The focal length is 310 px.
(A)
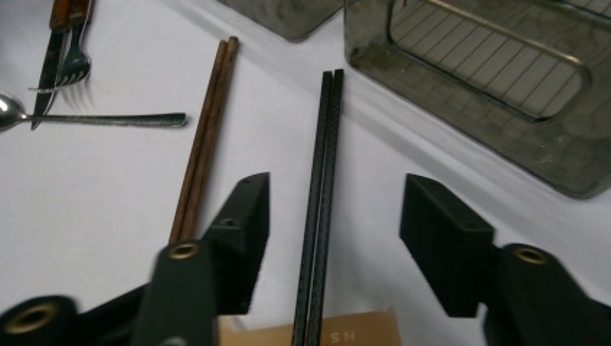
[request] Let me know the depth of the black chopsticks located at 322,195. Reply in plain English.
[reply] That's 159 millimetres.
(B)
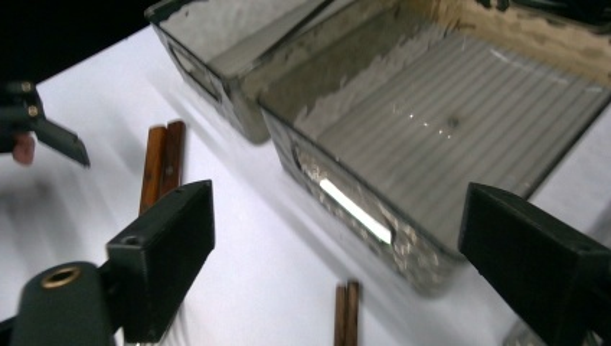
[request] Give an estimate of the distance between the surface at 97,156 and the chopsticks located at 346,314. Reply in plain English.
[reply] The distance is about 279 millimetres.
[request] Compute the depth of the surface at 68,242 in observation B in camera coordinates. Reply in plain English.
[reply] Looks like 256 millimetres.
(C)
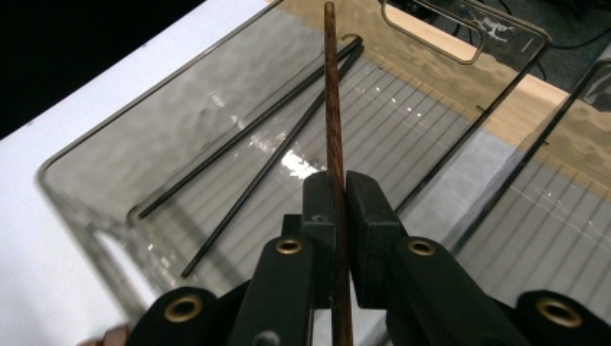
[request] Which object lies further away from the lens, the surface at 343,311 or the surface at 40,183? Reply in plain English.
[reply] The surface at 40,183.
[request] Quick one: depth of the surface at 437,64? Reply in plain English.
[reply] 252 millimetres.
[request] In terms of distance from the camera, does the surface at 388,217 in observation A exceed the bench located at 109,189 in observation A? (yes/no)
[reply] no
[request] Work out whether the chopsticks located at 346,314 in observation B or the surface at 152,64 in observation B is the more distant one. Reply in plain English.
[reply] My answer is the surface at 152,64 in observation B.
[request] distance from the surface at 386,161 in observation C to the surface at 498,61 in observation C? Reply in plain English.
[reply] Close to 101 millimetres.
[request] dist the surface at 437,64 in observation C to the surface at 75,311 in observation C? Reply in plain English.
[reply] About 320 millimetres apart.
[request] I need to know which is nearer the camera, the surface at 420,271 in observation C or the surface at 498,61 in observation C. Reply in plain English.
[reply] The nearer one is the surface at 420,271 in observation C.
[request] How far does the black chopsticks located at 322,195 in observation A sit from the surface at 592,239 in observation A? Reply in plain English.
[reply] My estimate is 118 millimetres.
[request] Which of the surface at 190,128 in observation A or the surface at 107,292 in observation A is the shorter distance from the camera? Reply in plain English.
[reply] The surface at 107,292 in observation A sits closer.
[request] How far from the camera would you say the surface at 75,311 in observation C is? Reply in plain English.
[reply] About 208 millimetres from the camera.
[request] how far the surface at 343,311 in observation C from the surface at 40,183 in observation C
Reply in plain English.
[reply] Somewhere around 172 millimetres.
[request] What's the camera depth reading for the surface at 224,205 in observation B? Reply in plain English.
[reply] It's roughly 252 millimetres from the lens.
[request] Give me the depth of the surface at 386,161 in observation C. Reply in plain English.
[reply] Approximately 236 millimetres.
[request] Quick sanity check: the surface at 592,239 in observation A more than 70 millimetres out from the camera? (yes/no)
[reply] yes
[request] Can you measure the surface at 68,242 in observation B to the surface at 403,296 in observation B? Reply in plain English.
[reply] Looks like 263 millimetres.
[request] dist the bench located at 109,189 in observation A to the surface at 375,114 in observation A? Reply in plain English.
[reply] Somewhere around 162 millimetres.
